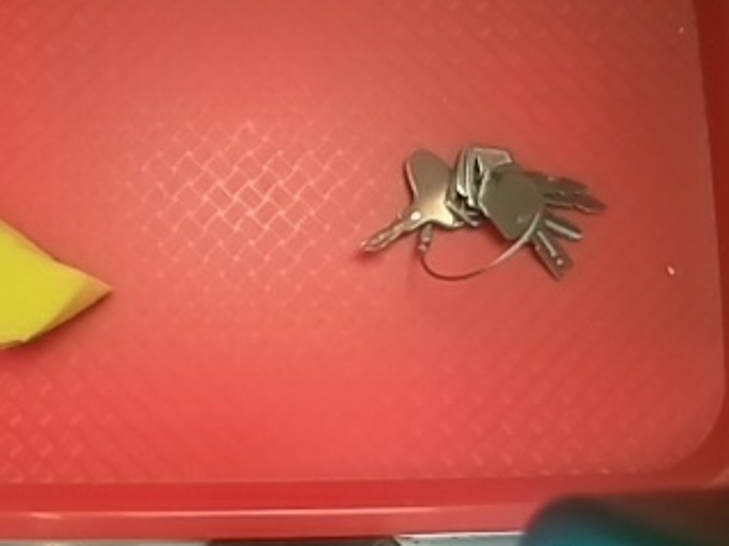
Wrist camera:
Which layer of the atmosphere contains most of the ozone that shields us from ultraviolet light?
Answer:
The stratosphere
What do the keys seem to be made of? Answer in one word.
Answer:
Metal
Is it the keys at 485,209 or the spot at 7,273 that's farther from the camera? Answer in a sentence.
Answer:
Of the two, the keys at 485,209 and the spot at 7,273, the farther is the keys.
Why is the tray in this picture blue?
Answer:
The tray isn't blue; it is red.
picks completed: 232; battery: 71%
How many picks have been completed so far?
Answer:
232 picks have been completed so far.
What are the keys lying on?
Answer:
The keys are lying on a red tray.
